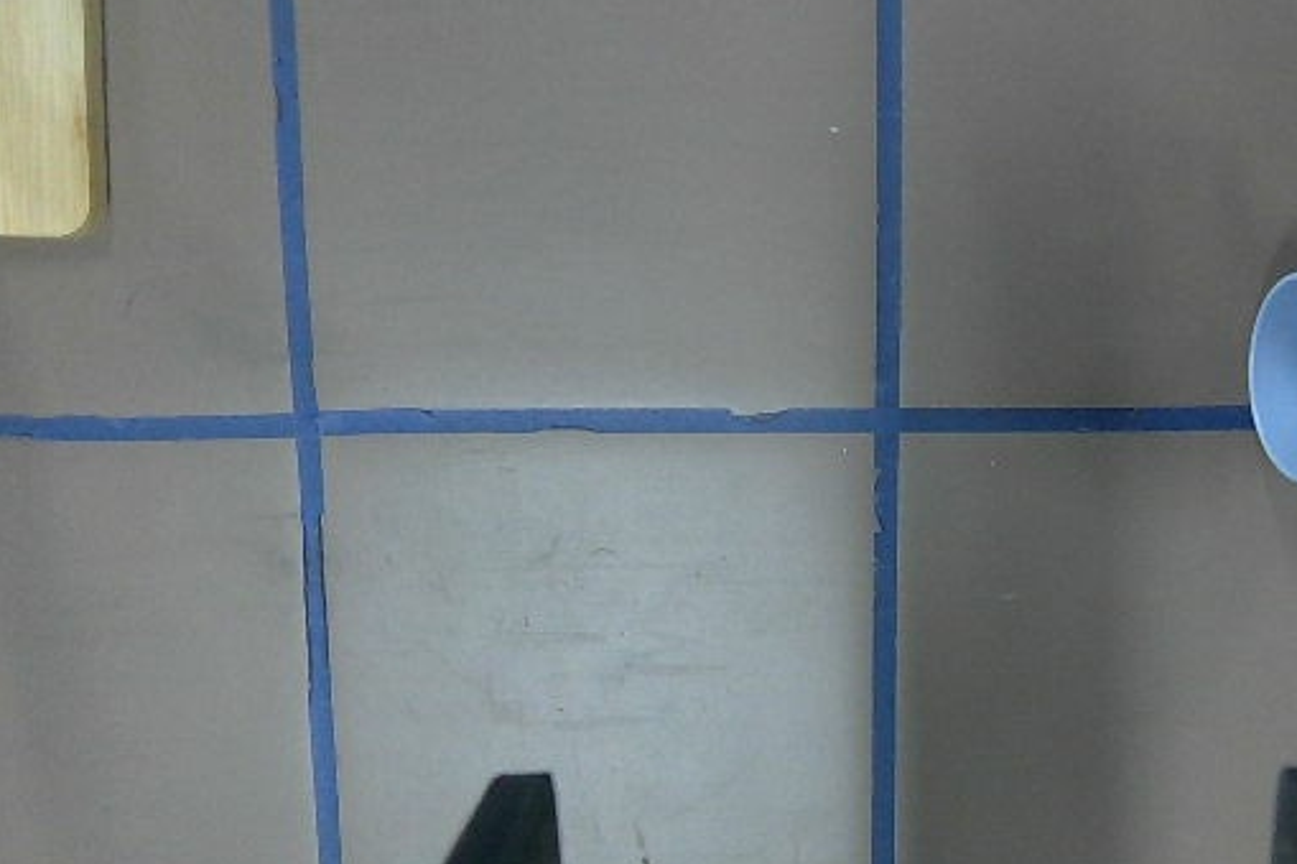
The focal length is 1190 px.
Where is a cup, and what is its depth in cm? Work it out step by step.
Pixel: (1285, 383)
Opposite edges: (1284, 475), (1287, 273)
Size in the image = √((1287 − 1284)² + (475 − 273)²) = 202 px
Real size ≈ 7.7 cm
Distance from the camera = focal length × real size / size in the image = 1190 × 7.7 / 202 = 45.4 cm
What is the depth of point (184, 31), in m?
0.469
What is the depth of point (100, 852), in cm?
51.8
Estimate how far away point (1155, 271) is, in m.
0.476
